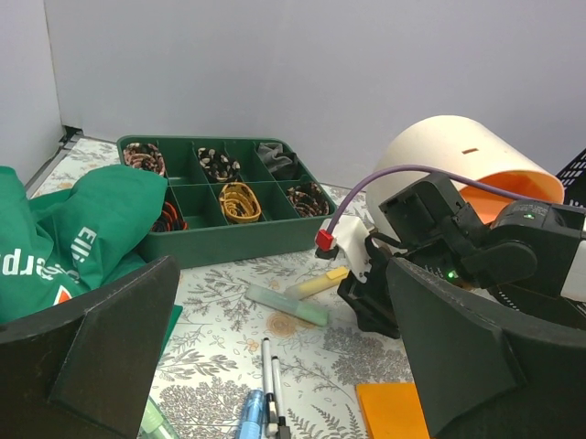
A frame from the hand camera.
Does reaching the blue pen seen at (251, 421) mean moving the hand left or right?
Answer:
left
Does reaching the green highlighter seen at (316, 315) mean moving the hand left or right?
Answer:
right
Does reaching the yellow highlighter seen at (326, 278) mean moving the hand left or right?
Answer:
right
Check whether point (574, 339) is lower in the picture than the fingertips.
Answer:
yes
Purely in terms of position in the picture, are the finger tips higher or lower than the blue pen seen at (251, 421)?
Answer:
higher
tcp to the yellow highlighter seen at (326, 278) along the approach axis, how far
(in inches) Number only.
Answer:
8.1
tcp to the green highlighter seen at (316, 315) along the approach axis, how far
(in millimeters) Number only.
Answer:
135
